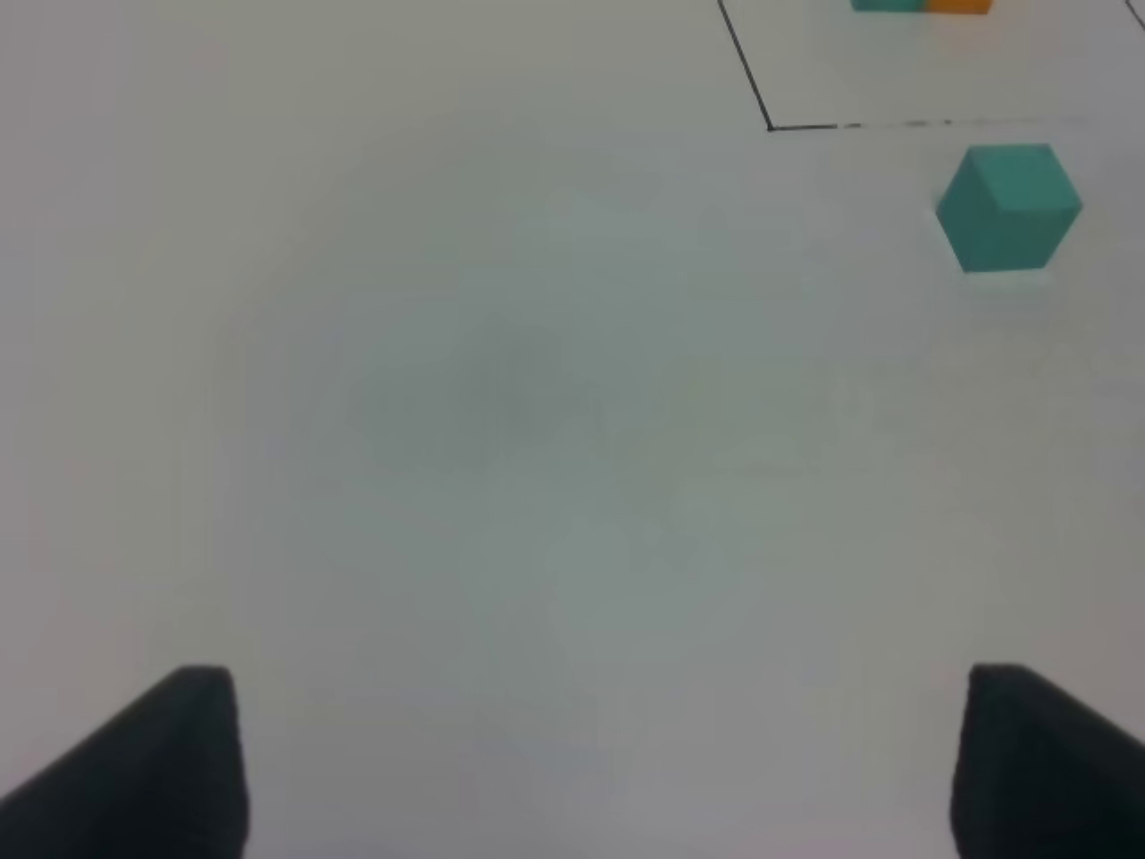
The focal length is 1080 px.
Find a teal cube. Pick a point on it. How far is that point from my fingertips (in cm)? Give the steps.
Where the fingertips would meet: pixel (611, 700), depth: about 12.4 cm
Teal cube: pixel (1011, 204), depth: about 46.9 cm
Forward = object depth - fingertip depth = 46.9 - 12.4 = 34.5 cm
Right of the fingertips: about 18.1 cm
Down from the fingertips: about -12.9 cm
Distance = sqrt(forward^2 + right^2 + down^2) = sqrt(34.5^2 + 18.1^2 + (-12.9)^2) = 41.0 cm
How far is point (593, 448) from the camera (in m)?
0.42
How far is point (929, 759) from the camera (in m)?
0.11
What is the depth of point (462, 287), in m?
0.46
